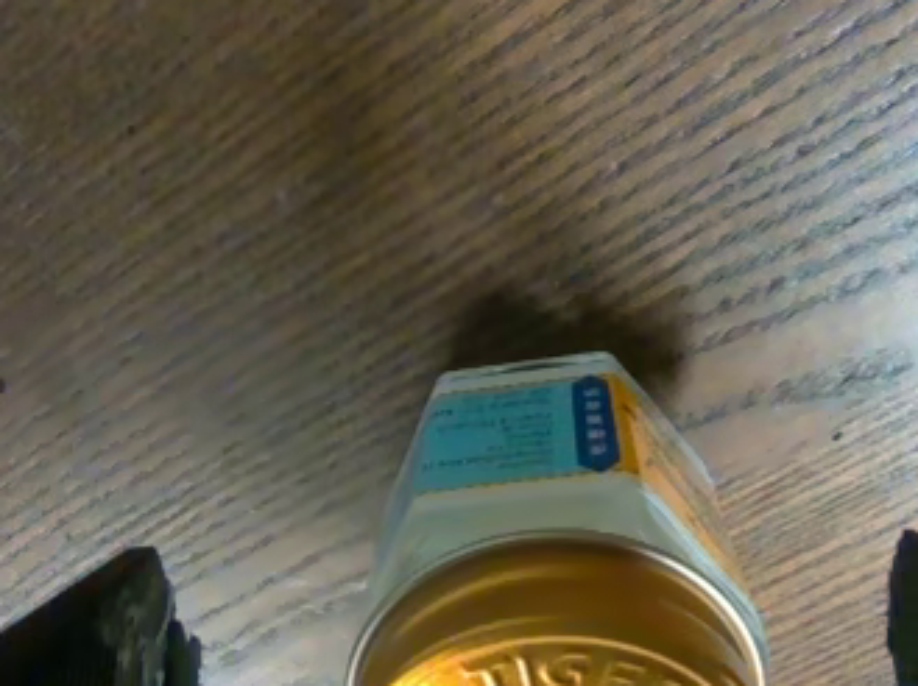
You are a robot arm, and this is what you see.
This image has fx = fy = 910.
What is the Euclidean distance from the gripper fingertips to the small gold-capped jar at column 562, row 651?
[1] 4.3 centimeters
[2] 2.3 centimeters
2
